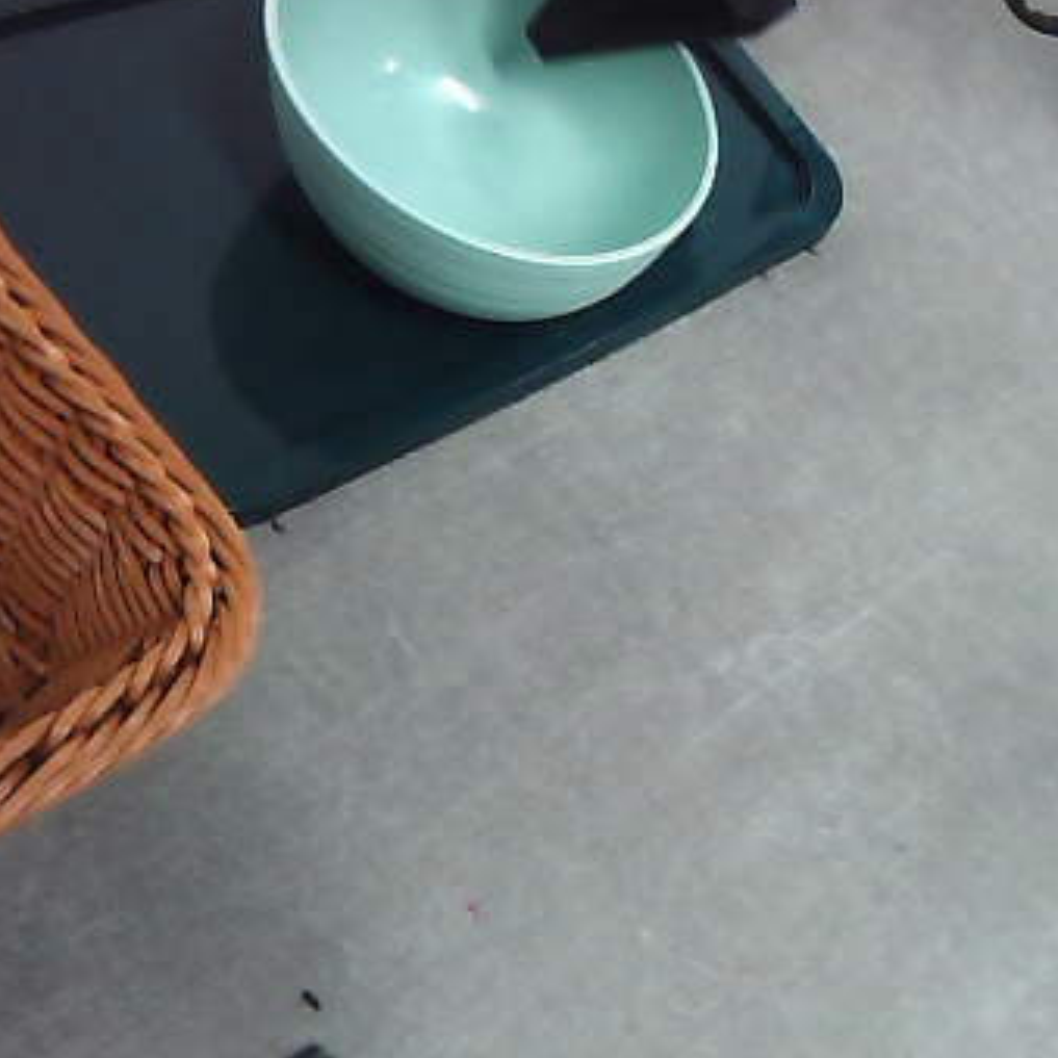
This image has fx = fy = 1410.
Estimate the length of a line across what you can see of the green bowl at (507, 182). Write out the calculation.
Actual span ≈ 11.6 cm
Edges: (288, 154), (716, 154)
Span in the image = 716 - 288 = 428 px
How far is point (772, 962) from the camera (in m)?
0.374
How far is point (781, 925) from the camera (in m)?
0.379
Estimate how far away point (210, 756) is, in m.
0.334
